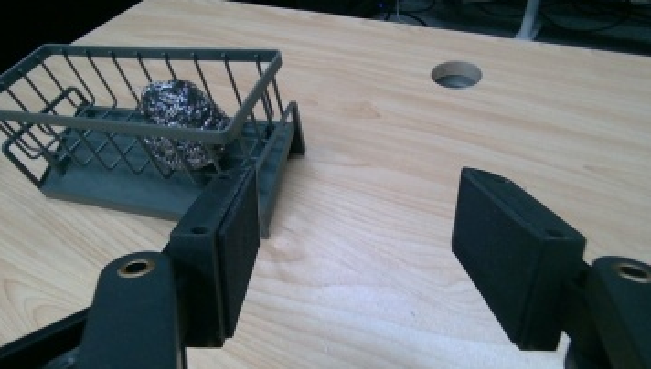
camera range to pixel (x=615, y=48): 1.485 m
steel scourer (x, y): (x=178, y=121)
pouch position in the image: No pouch in view
